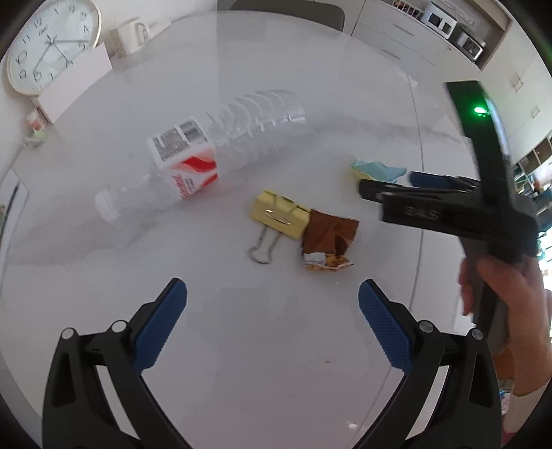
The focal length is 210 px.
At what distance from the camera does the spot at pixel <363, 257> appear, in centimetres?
approximately 20.2 cm
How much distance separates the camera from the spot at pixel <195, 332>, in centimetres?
approximately 15.8 cm
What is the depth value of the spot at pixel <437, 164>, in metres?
approximately 0.281 m
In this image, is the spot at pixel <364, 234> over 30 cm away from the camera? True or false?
false
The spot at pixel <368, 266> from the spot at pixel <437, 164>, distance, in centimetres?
approximately 26.4 cm
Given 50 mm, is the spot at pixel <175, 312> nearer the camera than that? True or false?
false
